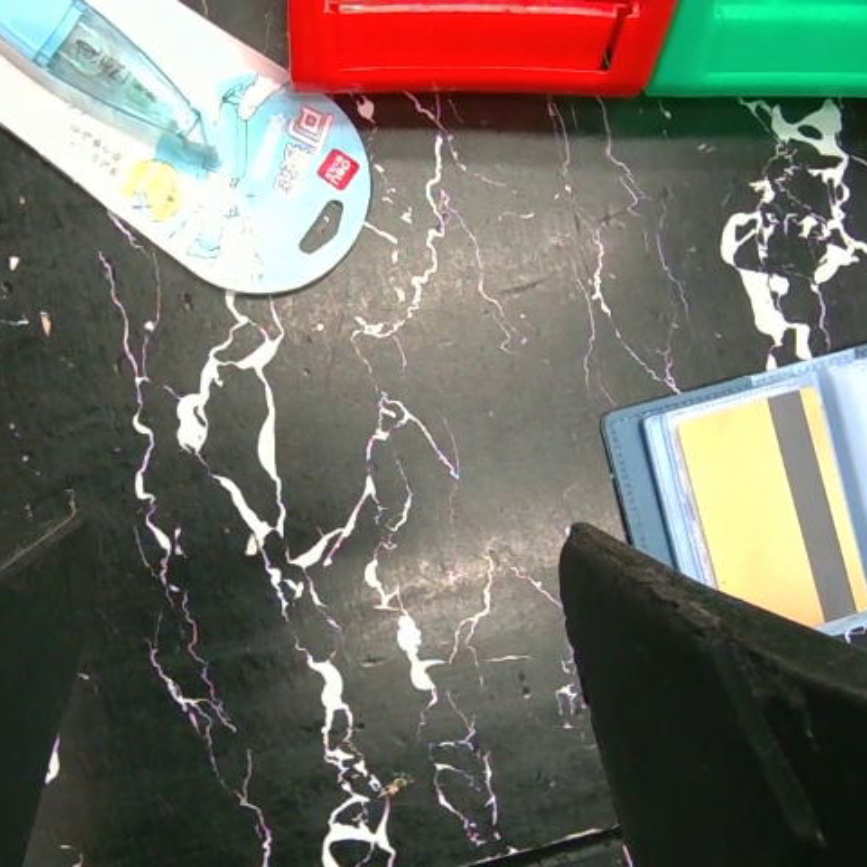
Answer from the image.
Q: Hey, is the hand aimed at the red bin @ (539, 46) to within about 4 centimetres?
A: Nope
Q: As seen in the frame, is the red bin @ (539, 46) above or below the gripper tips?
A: Above
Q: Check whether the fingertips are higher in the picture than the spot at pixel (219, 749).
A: Yep
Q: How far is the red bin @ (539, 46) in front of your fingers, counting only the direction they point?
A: 6.8 inches
